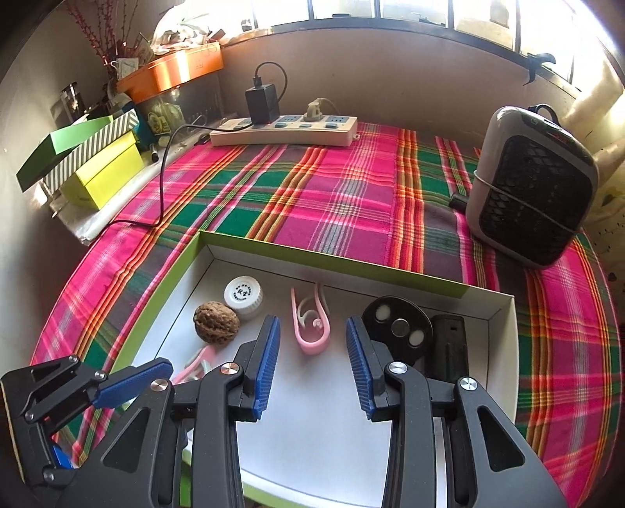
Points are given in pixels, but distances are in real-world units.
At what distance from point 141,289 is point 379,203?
25.3 cm

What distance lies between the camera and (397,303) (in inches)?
5.35

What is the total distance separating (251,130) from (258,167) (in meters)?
0.098

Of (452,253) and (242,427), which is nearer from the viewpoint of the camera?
(242,427)

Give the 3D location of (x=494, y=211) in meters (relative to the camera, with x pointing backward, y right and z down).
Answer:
(-0.155, 0.154, -0.042)

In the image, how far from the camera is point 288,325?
0.522 ft

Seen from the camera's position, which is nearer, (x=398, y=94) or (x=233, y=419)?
(x=233, y=419)

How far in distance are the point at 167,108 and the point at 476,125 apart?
63.9 cm

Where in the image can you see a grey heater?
[531,195]

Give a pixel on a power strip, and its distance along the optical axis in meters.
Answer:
(285,131), 0.326 meters

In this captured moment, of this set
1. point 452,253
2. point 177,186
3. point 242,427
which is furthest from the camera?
point 177,186

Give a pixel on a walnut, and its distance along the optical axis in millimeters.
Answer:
(216,322), 138 millimeters

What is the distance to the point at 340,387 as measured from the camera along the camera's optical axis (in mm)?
131

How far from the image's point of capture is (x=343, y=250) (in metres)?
0.196

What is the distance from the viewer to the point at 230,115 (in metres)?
0.517

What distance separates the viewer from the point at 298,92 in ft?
1.419

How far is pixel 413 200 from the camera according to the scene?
23.1cm

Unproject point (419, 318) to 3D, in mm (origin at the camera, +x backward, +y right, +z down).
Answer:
(-129, 64, 33)

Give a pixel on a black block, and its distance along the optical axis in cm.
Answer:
(449, 348), 11.7 cm

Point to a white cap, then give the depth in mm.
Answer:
(243, 293), 157 mm

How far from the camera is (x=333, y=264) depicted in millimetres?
155

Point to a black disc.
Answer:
(399, 326)

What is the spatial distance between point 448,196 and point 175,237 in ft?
1.013
